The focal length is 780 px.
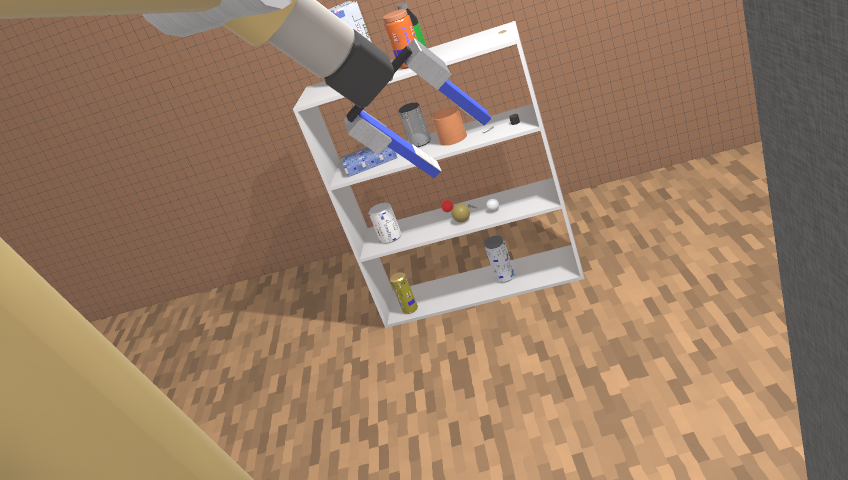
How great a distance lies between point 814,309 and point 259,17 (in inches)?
20.15

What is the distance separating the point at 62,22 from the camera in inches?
106.80

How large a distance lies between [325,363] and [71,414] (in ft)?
6.997

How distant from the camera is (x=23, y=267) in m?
0.345

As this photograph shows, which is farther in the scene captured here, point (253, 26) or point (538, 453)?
point (538, 453)

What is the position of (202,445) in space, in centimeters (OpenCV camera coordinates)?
(-12.0, 11.2, 42.2)

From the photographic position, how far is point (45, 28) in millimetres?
2726

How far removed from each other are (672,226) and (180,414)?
2273 millimetres

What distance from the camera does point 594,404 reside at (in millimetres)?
1905

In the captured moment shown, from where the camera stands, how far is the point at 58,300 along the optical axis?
0.359 metres

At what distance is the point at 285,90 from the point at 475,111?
6.774 feet

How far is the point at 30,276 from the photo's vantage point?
34.6 cm

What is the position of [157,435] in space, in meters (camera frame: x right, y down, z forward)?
(-0.133, 0.098, 0.388)

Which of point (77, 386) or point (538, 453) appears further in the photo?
point (538, 453)

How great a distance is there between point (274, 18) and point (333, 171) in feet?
5.491

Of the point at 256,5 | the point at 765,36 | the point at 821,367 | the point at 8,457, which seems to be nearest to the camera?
the point at 8,457

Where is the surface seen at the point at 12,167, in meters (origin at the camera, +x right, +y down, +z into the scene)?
(-1.586, -0.279, 2.992)

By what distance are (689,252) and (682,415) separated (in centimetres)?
69.4

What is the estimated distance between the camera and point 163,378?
270.0cm

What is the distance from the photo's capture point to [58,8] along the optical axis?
463 mm

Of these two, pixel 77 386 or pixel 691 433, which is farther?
pixel 691 433

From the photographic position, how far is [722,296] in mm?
2106

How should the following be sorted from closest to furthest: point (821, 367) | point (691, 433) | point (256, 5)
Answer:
point (821, 367), point (256, 5), point (691, 433)
